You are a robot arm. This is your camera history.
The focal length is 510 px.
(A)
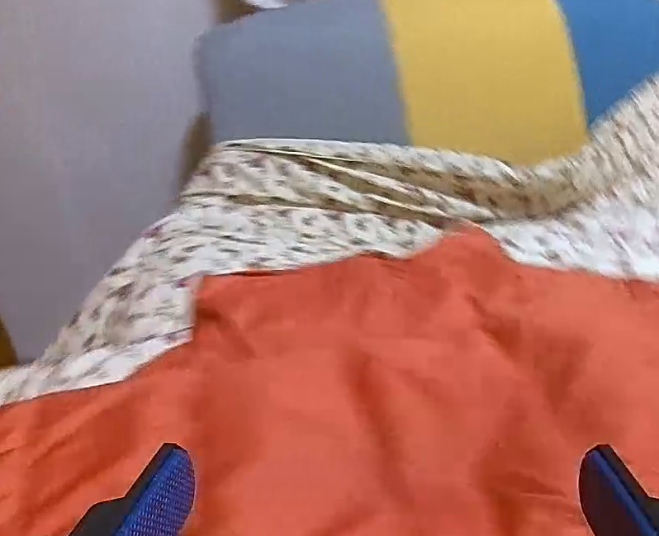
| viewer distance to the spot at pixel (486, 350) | 283 mm |
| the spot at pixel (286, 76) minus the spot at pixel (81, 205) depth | -398 mm |
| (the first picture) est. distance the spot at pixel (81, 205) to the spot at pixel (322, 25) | 862 mm |
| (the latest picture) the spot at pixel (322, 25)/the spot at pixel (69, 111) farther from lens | the spot at pixel (69, 111) |
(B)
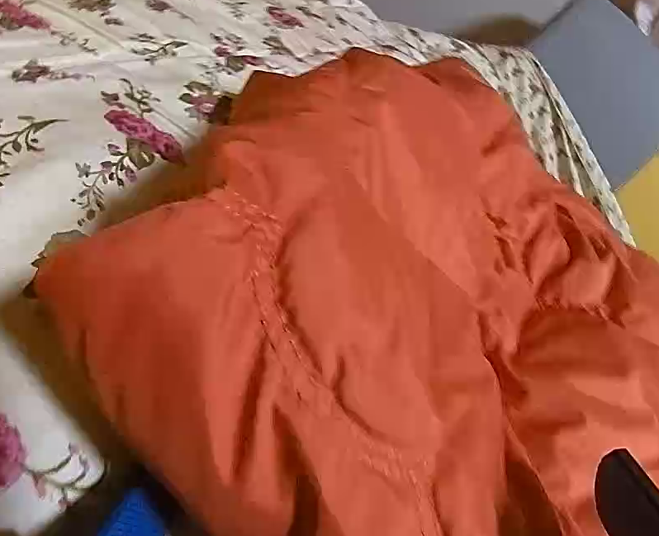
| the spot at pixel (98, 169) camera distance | 146 mm |
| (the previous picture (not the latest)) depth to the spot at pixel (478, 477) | 204 mm |
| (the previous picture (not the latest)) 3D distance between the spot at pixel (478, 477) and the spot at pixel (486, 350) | 94 mm |
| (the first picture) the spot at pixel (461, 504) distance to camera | 189 mm |
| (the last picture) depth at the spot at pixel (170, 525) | 98 mm |
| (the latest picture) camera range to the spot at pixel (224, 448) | 83 mm |
